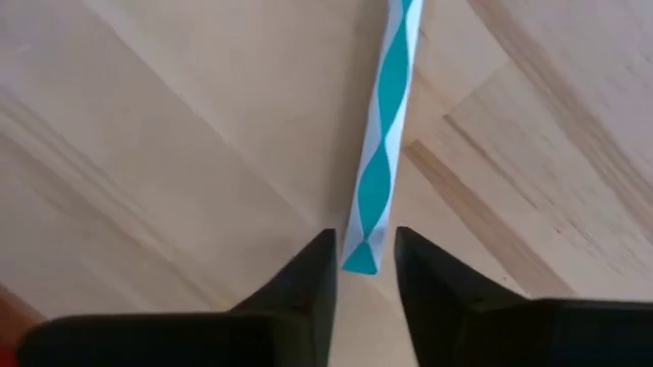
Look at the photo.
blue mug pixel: Not in this picture
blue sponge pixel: Not in this picture
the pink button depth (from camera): Not visible
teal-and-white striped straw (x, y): (x=387, y=122)
